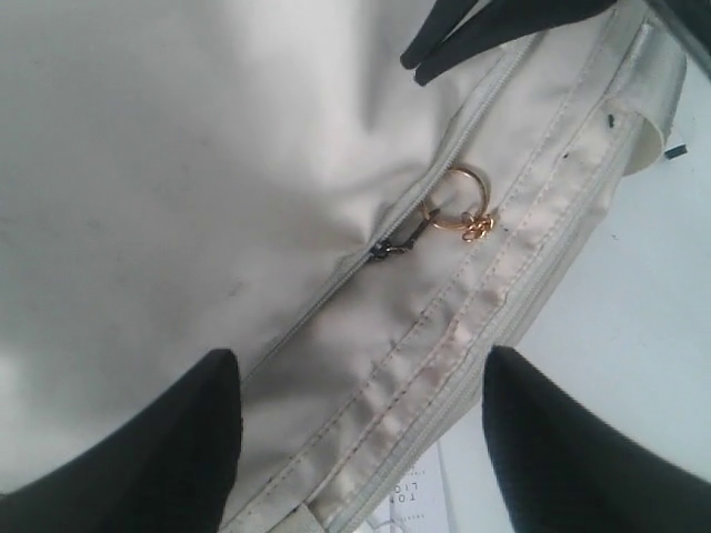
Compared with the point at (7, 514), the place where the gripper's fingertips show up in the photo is higher.
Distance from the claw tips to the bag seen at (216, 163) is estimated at 4 in.
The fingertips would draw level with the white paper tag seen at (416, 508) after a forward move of 5 in.
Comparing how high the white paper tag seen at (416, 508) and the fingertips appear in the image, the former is lower.
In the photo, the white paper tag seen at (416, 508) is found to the right of the gripper.
